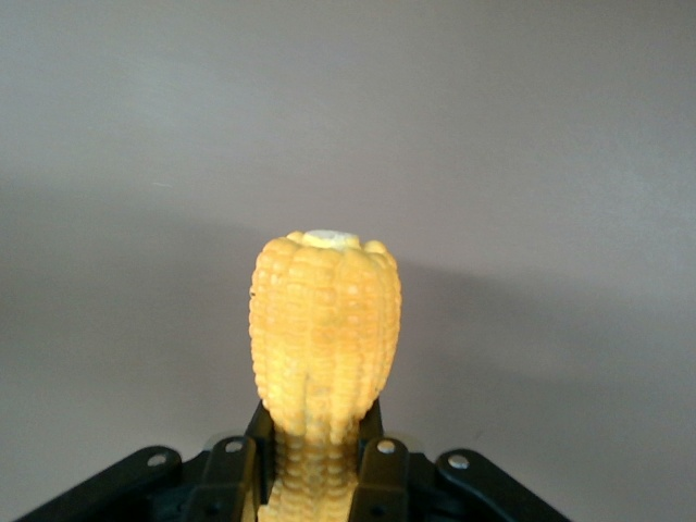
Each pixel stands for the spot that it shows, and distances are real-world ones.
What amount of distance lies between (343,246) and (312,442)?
0.208ft

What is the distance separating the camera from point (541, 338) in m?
0.283

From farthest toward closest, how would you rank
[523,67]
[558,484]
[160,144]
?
[558,484] → [160,144] → [523,67]

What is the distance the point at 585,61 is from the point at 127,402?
387 millimetres

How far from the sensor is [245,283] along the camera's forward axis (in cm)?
29.0

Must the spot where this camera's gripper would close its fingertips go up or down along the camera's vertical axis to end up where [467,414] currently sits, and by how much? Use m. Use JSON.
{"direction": "down", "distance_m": 0.047}

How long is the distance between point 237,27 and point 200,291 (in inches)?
6.87

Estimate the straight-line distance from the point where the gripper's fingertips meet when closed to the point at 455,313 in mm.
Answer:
146

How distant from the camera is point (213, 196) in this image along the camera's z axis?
0.923 ft

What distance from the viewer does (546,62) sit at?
255 millimetres

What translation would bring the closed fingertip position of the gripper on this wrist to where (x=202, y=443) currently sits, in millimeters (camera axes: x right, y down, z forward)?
(-99, 75, 147)

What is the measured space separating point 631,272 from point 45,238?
0.399 metres

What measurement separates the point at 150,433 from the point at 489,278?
0.889ft

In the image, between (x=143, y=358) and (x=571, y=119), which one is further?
(x=143, y=358)

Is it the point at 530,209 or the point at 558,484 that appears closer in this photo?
the point at 530,209

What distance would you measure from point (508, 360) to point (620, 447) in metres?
0.103

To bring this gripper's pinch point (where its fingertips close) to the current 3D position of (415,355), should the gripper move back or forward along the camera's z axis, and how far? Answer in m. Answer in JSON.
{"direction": "forward", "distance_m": 0.125}

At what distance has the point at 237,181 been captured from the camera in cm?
27.9

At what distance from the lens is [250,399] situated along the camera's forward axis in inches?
11.93

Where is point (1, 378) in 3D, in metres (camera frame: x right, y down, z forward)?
(-0.262, 0.087, 0.313)

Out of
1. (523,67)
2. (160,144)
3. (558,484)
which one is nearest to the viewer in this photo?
(523,67)

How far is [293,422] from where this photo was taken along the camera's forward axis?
0.134m

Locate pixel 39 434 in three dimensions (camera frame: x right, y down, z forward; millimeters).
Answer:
(-238, 131, 319)

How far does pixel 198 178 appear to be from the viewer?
280 millimetres

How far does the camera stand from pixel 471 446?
298 mm

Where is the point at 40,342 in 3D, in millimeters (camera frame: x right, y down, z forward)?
(-228, 58, 306)
